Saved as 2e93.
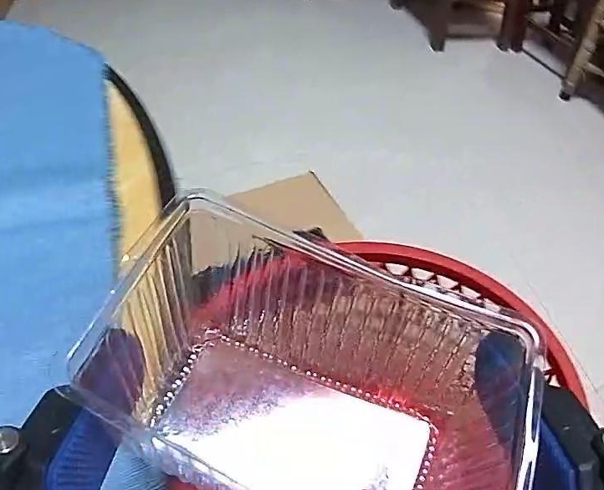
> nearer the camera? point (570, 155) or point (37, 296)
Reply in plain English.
Comparing point (570, 155) and point (37, 296), the smaller distance from the camera belongs to point (37, 296).
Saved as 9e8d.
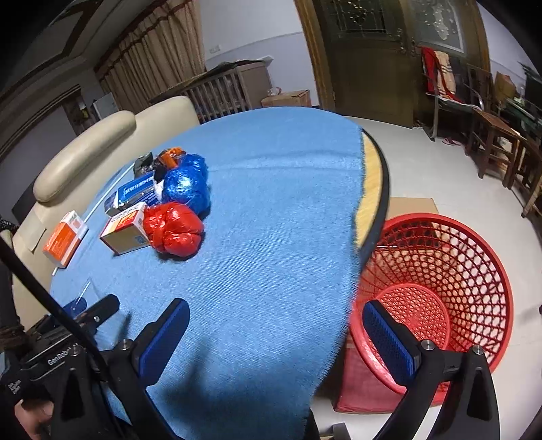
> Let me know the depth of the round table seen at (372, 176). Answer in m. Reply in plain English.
The depth of the round table seen at (372, 176) is 0.24 meters.
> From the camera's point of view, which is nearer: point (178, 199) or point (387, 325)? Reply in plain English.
Looking at point (178, 199) and point (387, 325), what sits nearer the lens is point (387, 325).
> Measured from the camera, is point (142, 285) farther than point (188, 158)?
No
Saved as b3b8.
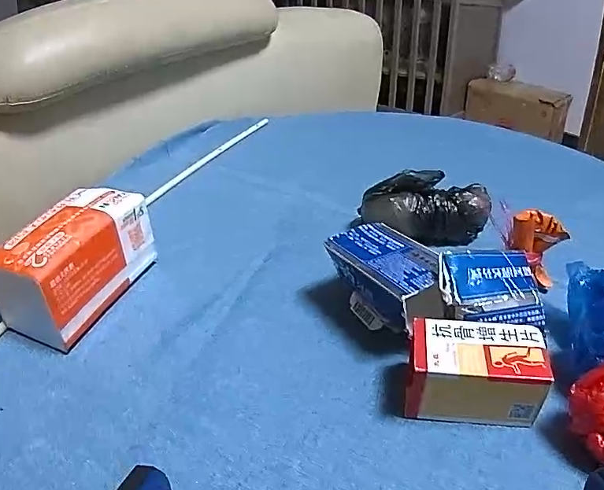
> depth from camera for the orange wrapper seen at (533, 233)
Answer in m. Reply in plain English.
The z-distance from the camera to the orange wrapper seen at (533, 233) is 0.36 meters.
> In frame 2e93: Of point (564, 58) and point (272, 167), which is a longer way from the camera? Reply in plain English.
Of the two, point (564, 58) and point (272, 167), the farther is point (564, 58).
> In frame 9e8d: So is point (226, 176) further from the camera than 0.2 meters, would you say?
Yes
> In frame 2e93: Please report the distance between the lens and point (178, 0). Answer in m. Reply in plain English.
Looking through the camera, point (178, 0) is about 1.99 meters away.
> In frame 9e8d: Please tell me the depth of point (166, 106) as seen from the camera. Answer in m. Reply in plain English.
Seen from the camera, point (166, 106) lies at a depth of 0.75 meters.
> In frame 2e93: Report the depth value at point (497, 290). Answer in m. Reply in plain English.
The range from the camera to point (497, 290) is 0.32 meters.
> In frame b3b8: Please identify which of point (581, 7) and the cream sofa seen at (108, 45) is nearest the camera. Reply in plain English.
Checking point (581, 7) against the cream sofa seen at (108, 45), the one with less depth is the cream sofa seen at (108, 45).
